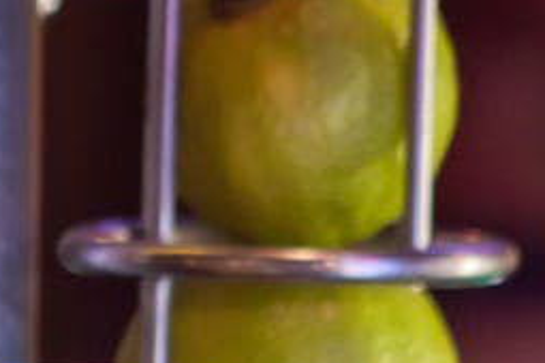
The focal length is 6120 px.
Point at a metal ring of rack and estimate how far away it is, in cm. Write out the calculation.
Position in the image: (283, 261)
Opposite edges: (56, 246), (514, 265)
Span in pixels = sqrt((514 - 56)^2 + (265 - 246)^2) = 458 px
Actual span: about 7.1 cm
Depth = focal length * actual span / span in pixels = 6120 * 7.1 / 458 = 94.9 cm
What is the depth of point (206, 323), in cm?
96.2
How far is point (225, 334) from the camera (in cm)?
95.8
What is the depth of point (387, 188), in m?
0.96
